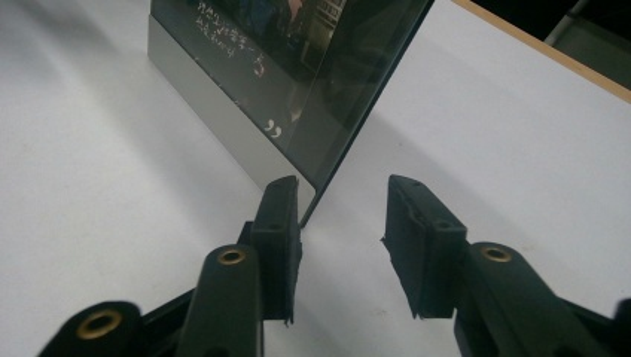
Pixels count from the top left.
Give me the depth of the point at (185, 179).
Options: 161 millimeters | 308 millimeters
161 millimeters
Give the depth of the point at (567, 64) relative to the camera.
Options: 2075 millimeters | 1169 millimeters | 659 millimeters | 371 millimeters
371 millimeters
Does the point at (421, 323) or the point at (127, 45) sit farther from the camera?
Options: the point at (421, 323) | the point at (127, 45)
the point at (127, 45)
